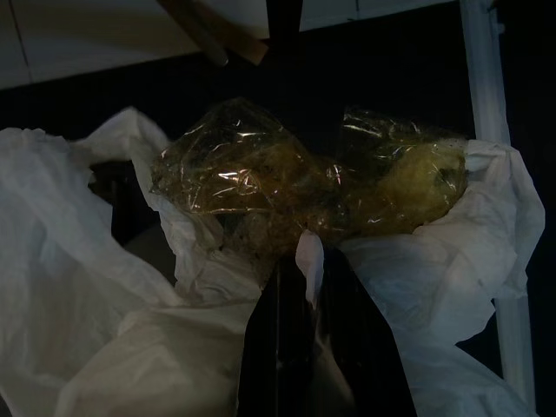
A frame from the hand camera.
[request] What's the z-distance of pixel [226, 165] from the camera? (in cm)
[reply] 10.7 cm
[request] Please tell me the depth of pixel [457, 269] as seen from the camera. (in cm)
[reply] 10.8 cm
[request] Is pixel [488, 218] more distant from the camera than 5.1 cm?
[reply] yes
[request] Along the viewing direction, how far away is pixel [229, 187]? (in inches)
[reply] 4.3 in
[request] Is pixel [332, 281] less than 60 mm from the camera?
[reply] no
